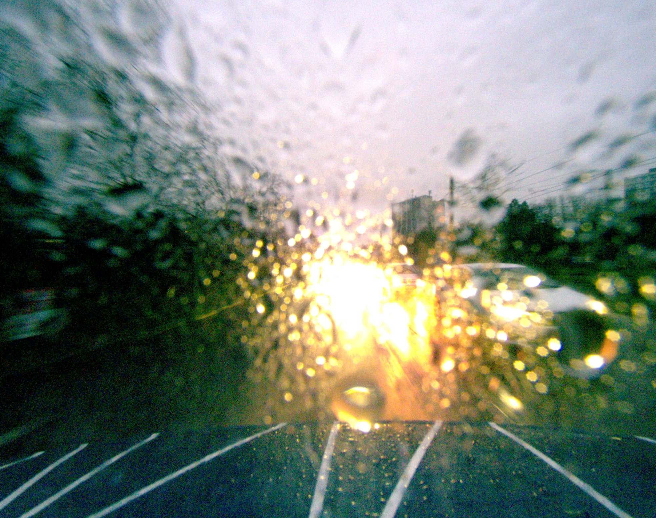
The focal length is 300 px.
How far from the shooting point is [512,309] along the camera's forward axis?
541cm

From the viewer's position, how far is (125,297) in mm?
12089

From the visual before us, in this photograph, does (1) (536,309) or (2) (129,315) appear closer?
(1) (536,309)

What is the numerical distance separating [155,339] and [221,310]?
4.14 meters

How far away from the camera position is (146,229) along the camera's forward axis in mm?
20647

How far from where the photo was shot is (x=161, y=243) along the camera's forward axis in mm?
19563

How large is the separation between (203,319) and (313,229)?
5273 cm

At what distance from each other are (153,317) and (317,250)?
204 ft

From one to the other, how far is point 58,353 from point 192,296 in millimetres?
9285

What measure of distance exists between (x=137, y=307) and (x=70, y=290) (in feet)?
6.55

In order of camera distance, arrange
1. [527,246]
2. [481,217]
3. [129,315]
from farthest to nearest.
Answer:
1. [527,246]
2. [481,217]
3. [129,315]

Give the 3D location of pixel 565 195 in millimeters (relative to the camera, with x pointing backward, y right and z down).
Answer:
(-55973, 44758, -11944)

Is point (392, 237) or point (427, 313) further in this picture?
point (392, 237)

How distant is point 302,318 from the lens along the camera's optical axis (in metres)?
9.73

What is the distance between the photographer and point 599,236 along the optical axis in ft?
143

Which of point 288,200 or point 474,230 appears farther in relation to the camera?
point 474,230

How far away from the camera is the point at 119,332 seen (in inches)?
308

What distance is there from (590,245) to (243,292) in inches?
1994

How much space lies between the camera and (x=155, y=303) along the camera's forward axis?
12.6 m

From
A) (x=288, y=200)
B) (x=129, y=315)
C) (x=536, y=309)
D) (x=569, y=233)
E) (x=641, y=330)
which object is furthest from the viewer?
(x=569, y=233)

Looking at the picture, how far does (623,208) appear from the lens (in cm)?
4263

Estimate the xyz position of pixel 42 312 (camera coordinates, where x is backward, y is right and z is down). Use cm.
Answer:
(-564, -517, 97)

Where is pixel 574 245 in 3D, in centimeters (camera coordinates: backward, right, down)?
(-4658, 3901, -202)
